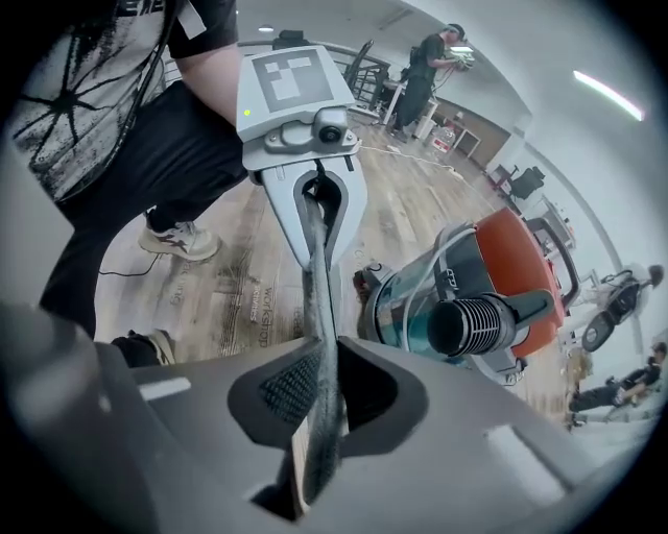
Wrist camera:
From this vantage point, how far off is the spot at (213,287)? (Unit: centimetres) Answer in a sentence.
The z-distance from the camera to the spot at (213,287) is 41.1 centimetres.

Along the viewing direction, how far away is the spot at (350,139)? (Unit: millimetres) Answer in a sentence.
The range from the camera to the spot at (350,139) is 133 millimetres.

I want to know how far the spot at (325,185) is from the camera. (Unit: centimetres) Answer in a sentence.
The distance from the camera to the spot at (325,185) is 16.5 centimetres.

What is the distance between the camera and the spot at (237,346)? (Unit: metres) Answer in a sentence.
The distance between the lens and the spot at (237,346) is 0.355 metres.

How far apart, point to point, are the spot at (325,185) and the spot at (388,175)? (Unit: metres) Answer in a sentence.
The estimated distance from the spot at (388,175) to the spot at (325,185) is 1.076 metres.

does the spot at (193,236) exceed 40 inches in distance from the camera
Nope.

